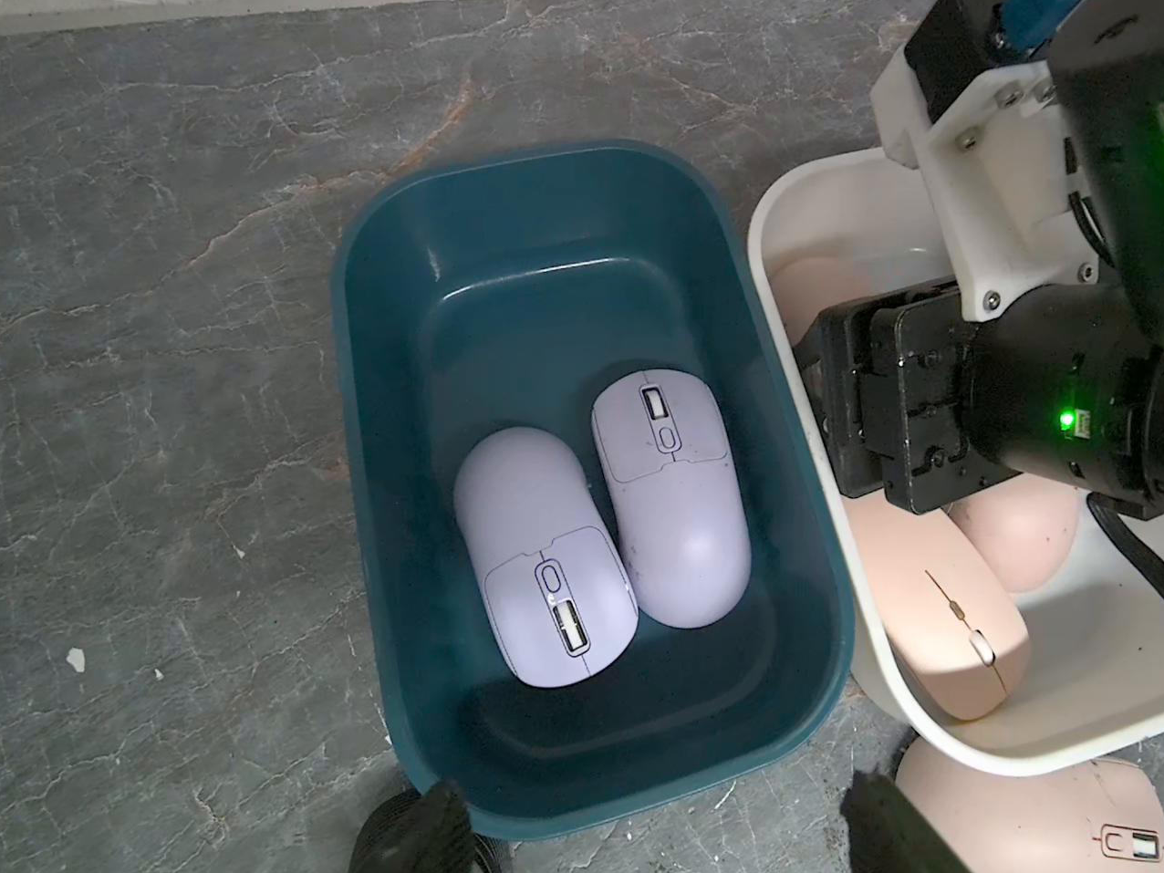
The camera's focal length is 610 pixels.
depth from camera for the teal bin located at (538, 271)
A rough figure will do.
approximately 32 centimeters

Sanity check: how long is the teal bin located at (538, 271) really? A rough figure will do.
approximately 25 centimeters

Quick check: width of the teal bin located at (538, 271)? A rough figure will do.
approximately 17 centimeters

